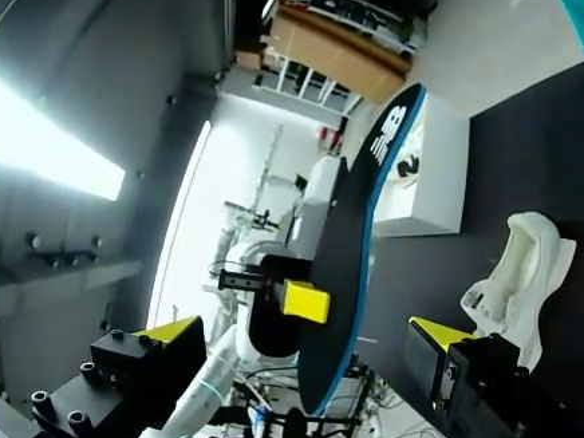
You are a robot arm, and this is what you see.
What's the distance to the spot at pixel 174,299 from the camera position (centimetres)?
473.1 centimetres
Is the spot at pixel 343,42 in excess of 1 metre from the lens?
yes
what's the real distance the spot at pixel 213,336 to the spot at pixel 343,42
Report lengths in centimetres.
334.6 centimetres
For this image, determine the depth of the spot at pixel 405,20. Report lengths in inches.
106.3 inches
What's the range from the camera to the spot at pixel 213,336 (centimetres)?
186.5 centimetres
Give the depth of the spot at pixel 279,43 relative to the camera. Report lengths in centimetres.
324.2 centimetres
